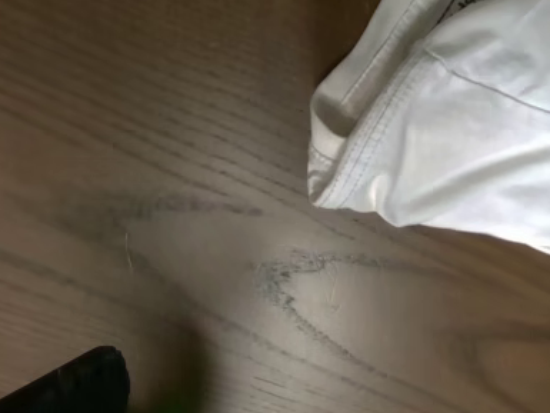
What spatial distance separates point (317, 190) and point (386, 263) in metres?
0.05

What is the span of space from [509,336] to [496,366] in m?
0.02

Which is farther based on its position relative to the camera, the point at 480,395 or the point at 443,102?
the point at 480,395

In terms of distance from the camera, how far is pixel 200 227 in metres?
0.24

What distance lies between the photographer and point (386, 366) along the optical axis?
0.838 feet

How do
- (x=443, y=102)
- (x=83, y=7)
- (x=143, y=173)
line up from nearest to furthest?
(x=443, y=102) < (x=83, y=7) < (x=143, y=173)

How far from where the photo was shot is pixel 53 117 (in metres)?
0.23

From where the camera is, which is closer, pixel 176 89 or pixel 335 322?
pixel 176 89

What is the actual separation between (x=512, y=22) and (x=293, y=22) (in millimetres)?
91

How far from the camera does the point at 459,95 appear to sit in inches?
7.39

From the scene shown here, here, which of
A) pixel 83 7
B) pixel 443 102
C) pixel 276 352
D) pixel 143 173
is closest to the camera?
pixel 443 102

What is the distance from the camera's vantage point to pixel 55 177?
24.2 cm

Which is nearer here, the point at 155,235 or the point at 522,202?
the point at 522,202

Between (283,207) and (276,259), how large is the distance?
0.03 meters

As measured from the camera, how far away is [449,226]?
0.695ft

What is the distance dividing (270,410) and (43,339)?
0.13 m

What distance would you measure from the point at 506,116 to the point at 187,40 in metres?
0.14

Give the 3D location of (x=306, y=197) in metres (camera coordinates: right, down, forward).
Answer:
(0.016, -0.004, 0.227)

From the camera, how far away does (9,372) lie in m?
0.29

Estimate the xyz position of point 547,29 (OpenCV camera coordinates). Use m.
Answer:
(0.110, -0.072, 0.173)

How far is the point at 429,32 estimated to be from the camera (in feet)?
0.61

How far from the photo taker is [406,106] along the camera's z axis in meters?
0.19

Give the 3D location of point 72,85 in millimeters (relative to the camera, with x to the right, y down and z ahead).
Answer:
(-90, -55, 223)
